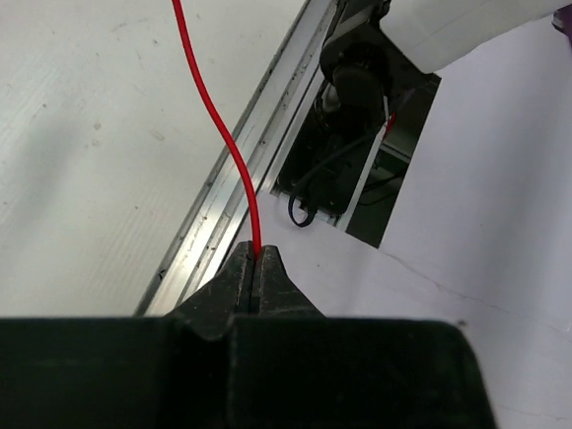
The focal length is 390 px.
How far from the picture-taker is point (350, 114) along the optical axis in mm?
324

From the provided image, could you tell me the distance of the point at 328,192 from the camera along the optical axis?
0.360 m

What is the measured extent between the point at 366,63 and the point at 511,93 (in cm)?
27.8

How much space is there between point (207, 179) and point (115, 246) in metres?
0.096

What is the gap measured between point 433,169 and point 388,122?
0.067 meters

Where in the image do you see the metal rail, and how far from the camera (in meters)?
[232, 181], 0.354 meters

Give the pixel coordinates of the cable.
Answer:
(224, 132)

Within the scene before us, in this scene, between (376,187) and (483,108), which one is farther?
(483,108)

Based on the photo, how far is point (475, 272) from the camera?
15.30 inches

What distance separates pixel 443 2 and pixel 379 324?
0.721 ft

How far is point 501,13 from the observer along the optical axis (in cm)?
19.7

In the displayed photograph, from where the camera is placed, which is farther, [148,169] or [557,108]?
[557,108]

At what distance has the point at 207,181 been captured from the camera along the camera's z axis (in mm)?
347

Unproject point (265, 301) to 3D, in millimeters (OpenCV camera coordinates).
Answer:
(-5, 20, 90)

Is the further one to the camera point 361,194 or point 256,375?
point 361,194

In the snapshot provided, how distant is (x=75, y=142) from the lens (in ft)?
1.074

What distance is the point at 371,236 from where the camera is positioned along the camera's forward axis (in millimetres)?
373

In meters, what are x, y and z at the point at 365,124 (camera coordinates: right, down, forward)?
(0.068, -0.077, 0.334)

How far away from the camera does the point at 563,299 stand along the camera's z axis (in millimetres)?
405
